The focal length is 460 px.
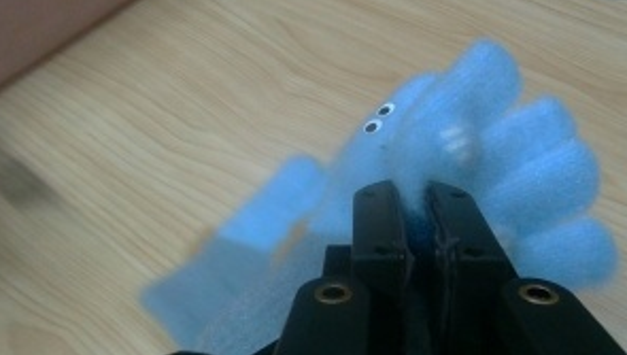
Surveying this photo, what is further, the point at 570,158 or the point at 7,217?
the point at 7,217

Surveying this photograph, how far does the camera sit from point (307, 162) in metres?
0.24

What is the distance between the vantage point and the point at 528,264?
0.11 metres

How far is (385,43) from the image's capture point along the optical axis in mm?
294

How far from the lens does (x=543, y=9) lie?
0.969 feet

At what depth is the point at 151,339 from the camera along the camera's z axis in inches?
8.04

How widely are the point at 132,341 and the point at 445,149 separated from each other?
164mm

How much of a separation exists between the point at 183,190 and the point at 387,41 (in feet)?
0.51

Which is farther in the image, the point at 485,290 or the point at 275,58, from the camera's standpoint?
the point at 275,58

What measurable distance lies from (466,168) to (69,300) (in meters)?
0.19

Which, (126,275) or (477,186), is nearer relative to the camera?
(477,186)

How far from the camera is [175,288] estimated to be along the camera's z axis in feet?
0.70

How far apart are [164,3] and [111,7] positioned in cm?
3.5

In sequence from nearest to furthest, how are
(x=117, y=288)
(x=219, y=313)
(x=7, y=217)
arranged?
(x=219, y=313), (x=117, y=288), (x=7, y=217)

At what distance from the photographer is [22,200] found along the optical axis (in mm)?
258

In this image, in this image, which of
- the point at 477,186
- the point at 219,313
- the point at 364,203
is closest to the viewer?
the point at 364,203

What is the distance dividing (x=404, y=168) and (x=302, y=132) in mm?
153

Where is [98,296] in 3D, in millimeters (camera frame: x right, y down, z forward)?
(-97, 55, 219)

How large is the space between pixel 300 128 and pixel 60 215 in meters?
0.13

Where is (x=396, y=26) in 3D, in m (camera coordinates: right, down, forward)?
(0.055, -0.098, 0.302)

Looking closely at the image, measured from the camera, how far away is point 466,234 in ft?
0.27

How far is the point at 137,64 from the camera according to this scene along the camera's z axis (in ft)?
1.02

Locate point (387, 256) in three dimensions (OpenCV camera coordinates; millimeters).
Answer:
(13, 13, 76)
